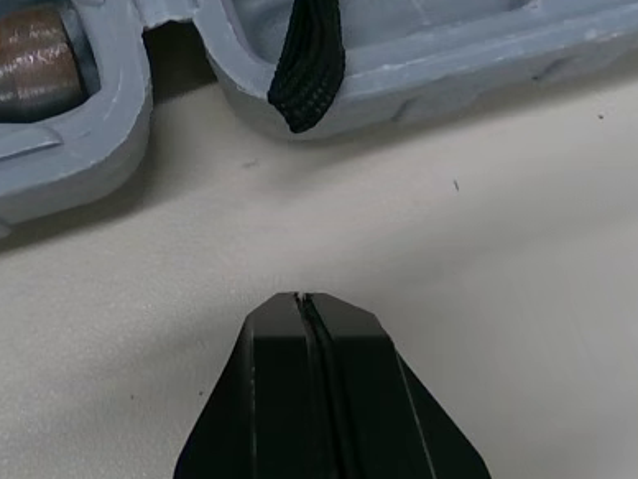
Please report the distance between the lens and pixel (364,104). Reply in plain English.
Roughly 9.2 centimeters.
Where along the depth axis is pixel (341,303), counting from the camera? Reply in plain English.
9.8 centimeters.
How far away from the viewer does pixel (635,183) sit? Reply in plain English.
About 11.0 centimeters.
Looking at this photo, what's the depth of pixel (334,387)? Reply in plain English.
It's roughly 7.2 centimeters from the lens.
Along the viewing direction, how far away is pixel (171,199)? Reply in plain English.
About 10.2 centimeters.
I need to know if pixel (523,172) is closer than 20 centimeters to the camera.
yes
How far is pixel (334,387) to pixel (214,292)? Reply in plain English.
Around 3.3 centimeters, point to point.
